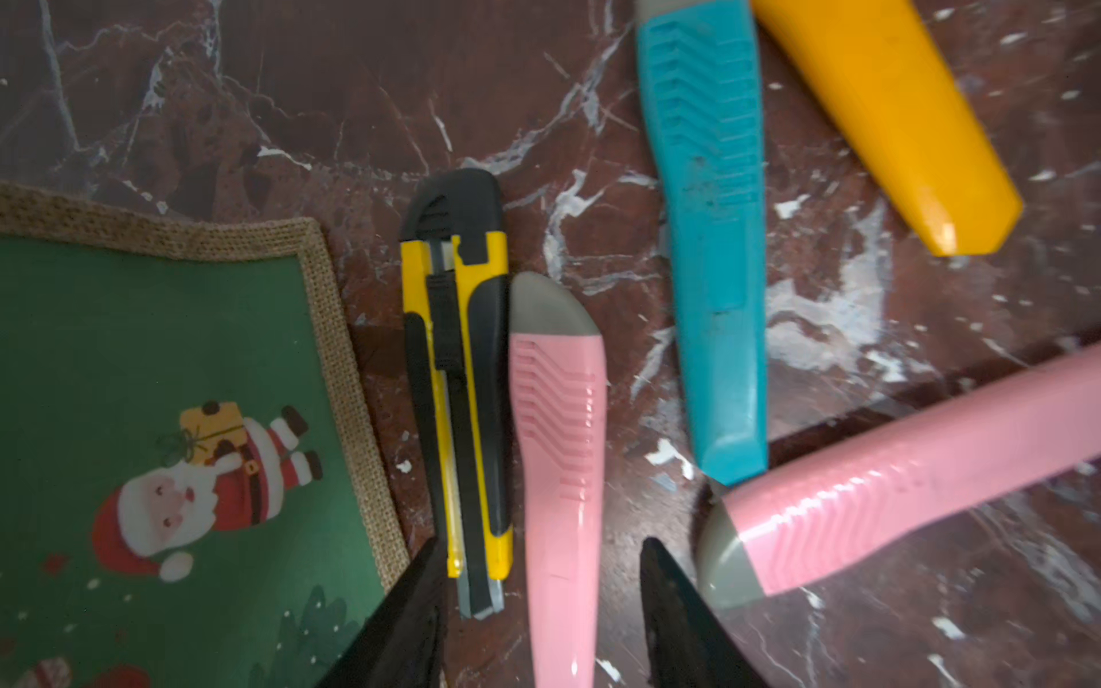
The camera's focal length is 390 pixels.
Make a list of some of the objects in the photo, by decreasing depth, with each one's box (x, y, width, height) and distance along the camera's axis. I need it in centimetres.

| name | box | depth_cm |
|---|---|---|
| yellow black utility knife | [401, 169, 112, 450] | 13.3 |
| pink utility knife | [509, 273, 98, 415] | 13.3 |
| green Christmas placemat | [0, 186, 408, 502] | 12.4 |
| pink utility knife | [696, 345, 405, 263] | 12.1 |
| teal utility knife | [636, 0, 132, 486] | 11.4 |

